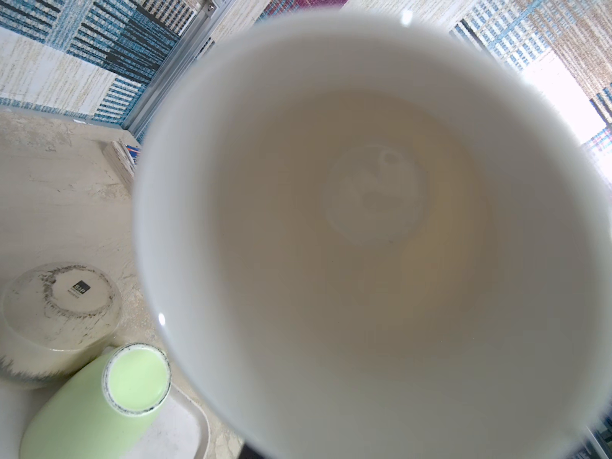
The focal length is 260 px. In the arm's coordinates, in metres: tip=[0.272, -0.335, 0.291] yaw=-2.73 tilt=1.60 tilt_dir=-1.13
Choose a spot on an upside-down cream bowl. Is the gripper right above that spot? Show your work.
Upside-down cream bowl: at (47, 318)
Going straight down, the gripper lands: below the image
Error right in the image ≈ -0.101 m
Error up in the image ≈ 0.100 m
Image right, in the arm's axes = (cos(yaw), sin(yaw)) = (cos(-2.73), sin(-2.73)) = (-0.916, -0.400)
Image up, in the arm's axes = (-sin(yaw), cos(yaw)) = (0.400, -0.916)
Move = error right × image right + error up × image up = -0.101 × (-0.916, -0.400) + 0.100 × (0.400, -0.916) = (0.133, -0.051) m
Goal = tip + move = (0.272, -0.335) + (0.133, -0.051) = (0.405, -0.386) m
Distance to move = √(0.133² + (-0.051)²) = 0.142 m
Lined up (within 0.02 m)? 0.142 ≥ 0.02, so no
